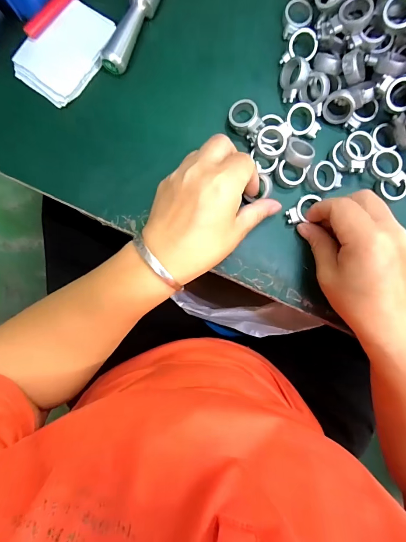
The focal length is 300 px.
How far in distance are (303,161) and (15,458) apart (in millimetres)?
287

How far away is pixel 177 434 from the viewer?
0.638ft

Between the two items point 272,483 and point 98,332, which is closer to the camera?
point 272,483

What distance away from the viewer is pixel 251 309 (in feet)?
1.385

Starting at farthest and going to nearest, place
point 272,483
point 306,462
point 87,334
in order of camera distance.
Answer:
1. point 87,334
2. point 306,462
3. point 272,483

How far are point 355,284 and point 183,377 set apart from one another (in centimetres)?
18.7

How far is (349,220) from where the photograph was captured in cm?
21.8

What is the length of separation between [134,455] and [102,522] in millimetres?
36

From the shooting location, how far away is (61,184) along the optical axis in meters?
0.272

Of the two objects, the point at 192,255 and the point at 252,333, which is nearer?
the point at 192,255

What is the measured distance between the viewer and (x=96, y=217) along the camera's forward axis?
270 mm

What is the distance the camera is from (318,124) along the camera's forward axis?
0.270 meters

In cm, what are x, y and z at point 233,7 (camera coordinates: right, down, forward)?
(2.8, -24.0, 27.5)

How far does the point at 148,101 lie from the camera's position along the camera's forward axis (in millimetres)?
279

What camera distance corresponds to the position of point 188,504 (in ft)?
0.529

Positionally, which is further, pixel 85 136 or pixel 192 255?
pixel 85 136

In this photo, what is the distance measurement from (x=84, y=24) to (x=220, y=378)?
350 millimetres

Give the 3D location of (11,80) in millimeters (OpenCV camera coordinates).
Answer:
(-169, -168, 267)

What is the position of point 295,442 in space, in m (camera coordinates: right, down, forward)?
(0.068, 0.125, 0.222)

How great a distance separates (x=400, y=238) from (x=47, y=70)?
0.310m

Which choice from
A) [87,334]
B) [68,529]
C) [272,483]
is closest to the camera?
[68,529]

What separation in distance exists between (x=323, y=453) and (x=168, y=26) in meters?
0.374

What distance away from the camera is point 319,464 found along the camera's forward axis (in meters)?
0.209
